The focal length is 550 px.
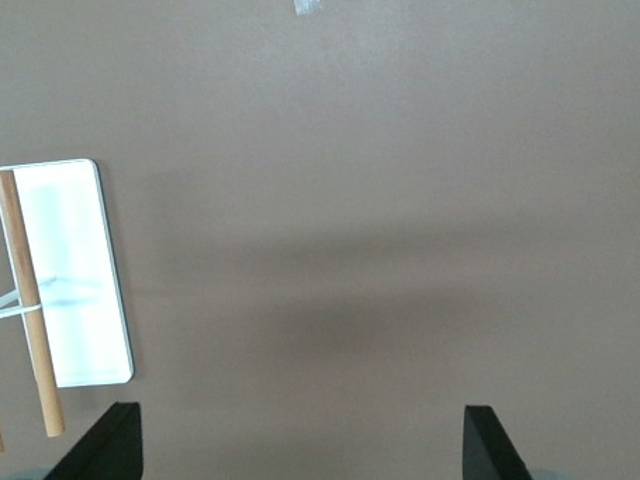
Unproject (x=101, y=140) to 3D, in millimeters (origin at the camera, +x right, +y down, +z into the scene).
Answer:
(-216, -100, 543)

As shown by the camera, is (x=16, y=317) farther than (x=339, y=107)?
Yes

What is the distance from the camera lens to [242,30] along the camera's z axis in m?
0.508

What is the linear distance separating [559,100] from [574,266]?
164mm

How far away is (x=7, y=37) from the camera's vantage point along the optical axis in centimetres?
52.7

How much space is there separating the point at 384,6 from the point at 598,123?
23.0 centimetres

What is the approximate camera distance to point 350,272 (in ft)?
1.814

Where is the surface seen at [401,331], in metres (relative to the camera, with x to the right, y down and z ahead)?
(0.084, 0.093, 0.563)

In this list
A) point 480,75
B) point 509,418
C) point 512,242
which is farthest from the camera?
point 509,418

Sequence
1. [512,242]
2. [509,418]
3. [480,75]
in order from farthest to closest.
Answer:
[509,418] > [512,242] > [480,75]

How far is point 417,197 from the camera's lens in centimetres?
53.1

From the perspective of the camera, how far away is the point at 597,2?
47.6cm

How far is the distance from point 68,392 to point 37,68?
0.342m

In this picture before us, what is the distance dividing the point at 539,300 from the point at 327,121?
10.92 inches

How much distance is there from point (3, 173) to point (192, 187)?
0.163m

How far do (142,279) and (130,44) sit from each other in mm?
235

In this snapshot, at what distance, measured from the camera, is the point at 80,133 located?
1.781 ft

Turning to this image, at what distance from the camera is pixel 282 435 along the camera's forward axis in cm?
60.1

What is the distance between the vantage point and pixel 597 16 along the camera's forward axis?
0.479 meters

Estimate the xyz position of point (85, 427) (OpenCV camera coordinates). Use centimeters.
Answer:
(-25.8, 20.5, 61.7)

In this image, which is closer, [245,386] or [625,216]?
[625,216]

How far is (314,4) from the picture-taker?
497mm

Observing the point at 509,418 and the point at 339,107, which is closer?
the point at 339,107
